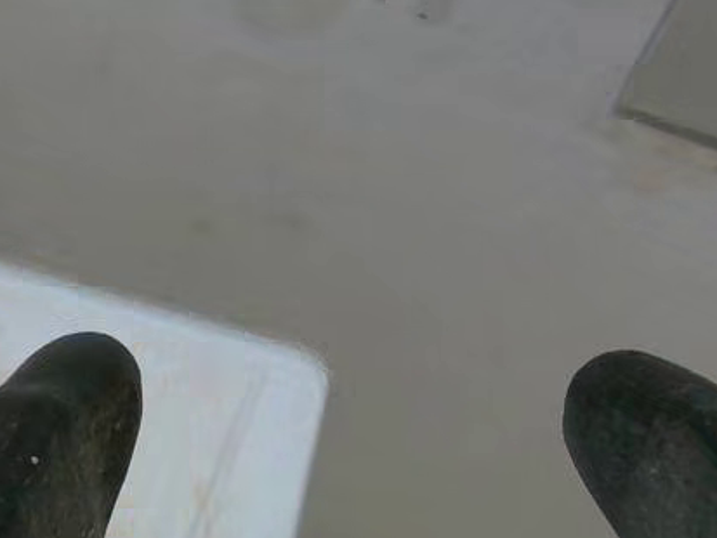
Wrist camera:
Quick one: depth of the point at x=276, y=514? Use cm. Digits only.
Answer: 25.5
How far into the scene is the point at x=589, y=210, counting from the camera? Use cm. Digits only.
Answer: 55.7
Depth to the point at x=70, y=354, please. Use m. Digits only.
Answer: 0.089
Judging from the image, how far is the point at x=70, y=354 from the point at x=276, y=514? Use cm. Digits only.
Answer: 18.5
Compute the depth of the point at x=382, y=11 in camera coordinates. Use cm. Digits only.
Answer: 49.5
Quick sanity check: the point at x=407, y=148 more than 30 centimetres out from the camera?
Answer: yes
